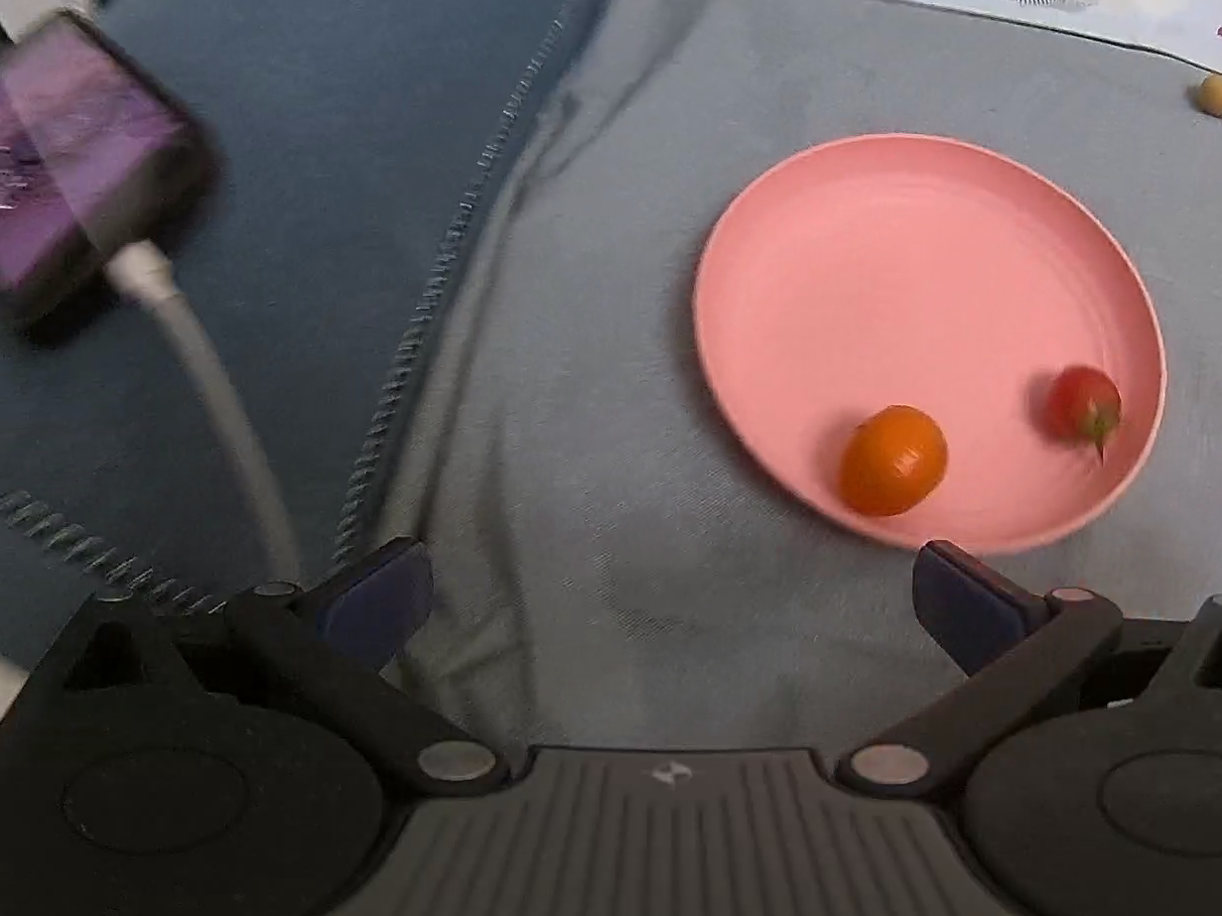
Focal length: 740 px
(1) To get the small orange at (892,459) sliding toward the phone at (62,162), which side of it do I hit, right or left, camera view?
Solution: Right
(2) To blur out the small orange at (892,459) for privacy, which half of the image should I blur, right or left?
Solution: Right
(3) Would shifting the cherry tomato at (1081,402) a little to the right in the picture bring it closer to the phone at (62,162) there?
Solution: No
(4) To put the cherry tomato at (1081,402) at the image centre by sliding the object itself, should it move left or right?
Solution: Left
(5) In a nearest-first ordering of the phone at (62,162) and the cherry tomato at (1081,402) by distance from the camera, would placing the cherry tomato at (1081,402) second be wrong or correct?
Solution: Correct
(6) If the camera's near clipping plane were pushed steadily outward, which of the small orange at (892,459) or the phone at (62,162) would get clipped first?
Solution: The phone
